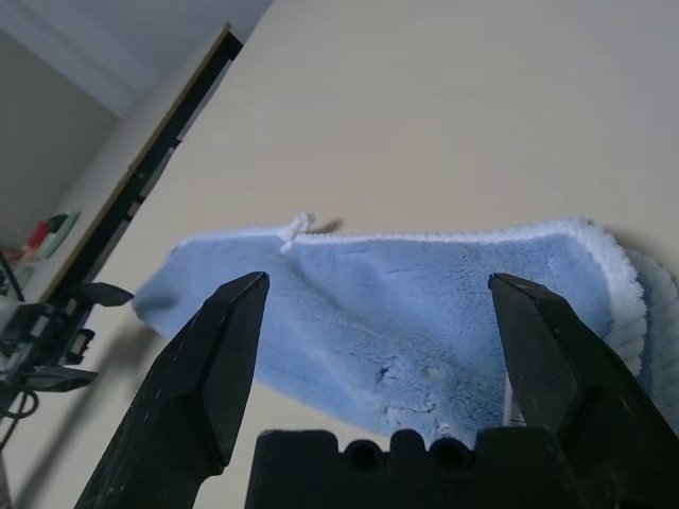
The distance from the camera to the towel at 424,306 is 191 mm.
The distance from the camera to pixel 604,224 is 159 mm.
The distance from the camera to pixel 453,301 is 181 mm.
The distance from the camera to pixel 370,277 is 216 mm.
